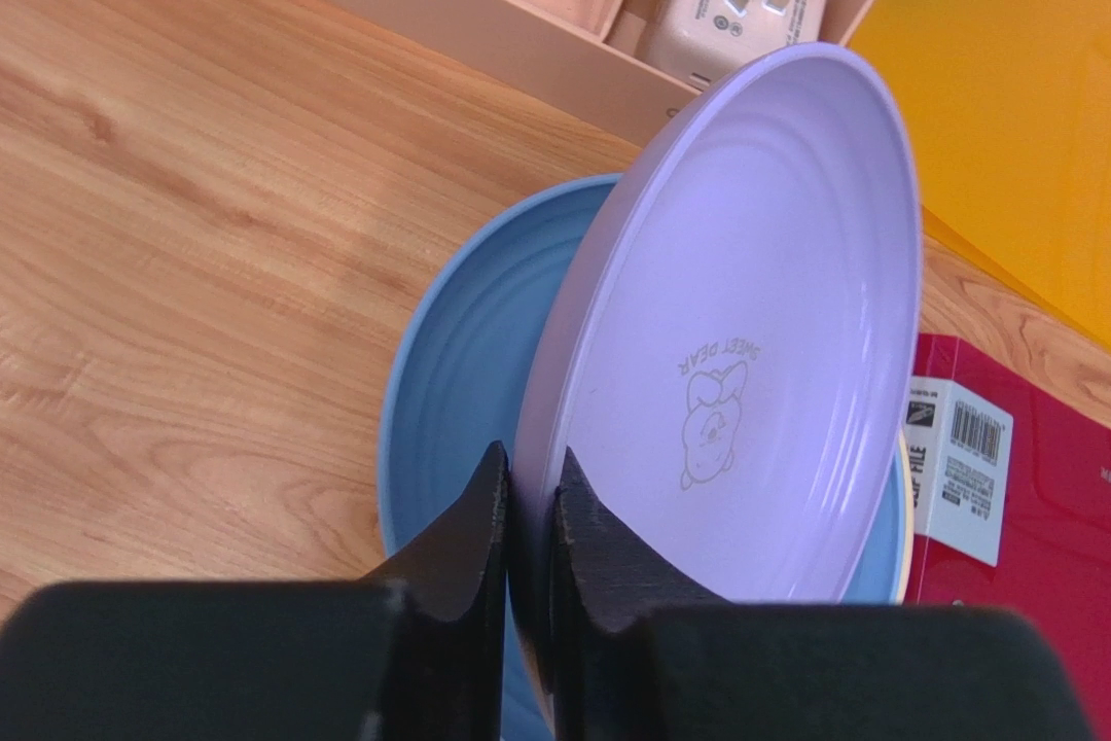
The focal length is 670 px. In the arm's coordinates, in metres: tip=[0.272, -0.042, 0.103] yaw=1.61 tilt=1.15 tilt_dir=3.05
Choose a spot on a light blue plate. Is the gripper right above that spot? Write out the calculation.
Light blue plate: pixel (464, 356)
Where the gripper would land: (458, 493)
Gap right in the picture ≈ -0.006 m
Gap up in the picture ≈ 0.040 m
Picture right, in the arm's axes = (cos(yaw), sin(yaw)) = (cos(1.61), sin(1.61)) = (-0.039, 0.999)
Picture up, in the arm's axes = (-sin(yaw), cos(yaw)) = (-0.999, -0.039)
Move = gap right × picture right + gap up × picture up = -0.006 × (-0.039, 0.999) + 0.040 × (-0.999, -0.039) = (-0.040, -0.008) m
New position = tip + move = (0.272, -0.042) + (-0.040, -0.008) = (0.232, -0.050) m
Distance to move = √((-0.040)² + (-0.008)²) = 0.041 m
Lined up (within 0.02 m)? 0.041 ≥ 0.02, so no
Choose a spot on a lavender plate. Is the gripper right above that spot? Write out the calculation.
Lavender plate: pixel (750, 310)
Where the gripper would land: (458, 493)
Gap right in the picture ≈ 0.060 m
Gap up in the picture ≈ 0.044 m
Picture right, in the arm's axes = (cos(yaw), sin(yaw)) = (cos(1.61), sin(1.61)) = (-0.039, 0.999)
Picture up, in the arm's axes = (-sin(yaw), cos(yaw)) = (-0.999, -0.039)
Move = gap right × picture right + gap up × picture up = 0.060 × (-0.039, 0.999) + 0.044 × (-0.999, -0.039) = (-0.046, 0.058) m
New position = tip + move = (0.272, -0.042) + (-0.046, 0.058) = (0.226, 0.016) m
Distance to move = √((-0.046)² + 0.058²) = 0.074 m
Lined up (within 0.02 m)? 0.074 ≥ 0.02, so no
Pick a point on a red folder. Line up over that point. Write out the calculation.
Red folder: pixel (1090, 541)
Where the gripper would land: (458, 493)
Gap right in the picture ≈ 0.299 m
Gap up in the picture ≈ -0.012 m
Picture right, in the arm's axes = (cos(yaw), sin(yaw)) = (cos(1.61), sin(1.61)) = (-0.039, 0.999)
Picture up, in the arm's axes = (-sin(yaw), cos(yaw)) = (-0.999, -0.039)
Move = gap right × picture right + gap up × picture up = 0.299 × (-0.039, 0.999) + (-0.012) × (-0.999, -0.039) = (0.000, 0.299) m
New position = tip + move = (0.272, -0.042) + (0.000, 0.299) = (0.272, 0.257) m
Distance to move = √(0.000² + 0.299²) = 0.299 m
Lined up before moving (within 0.02 m)? 0.299 ≥ 0.02, so no
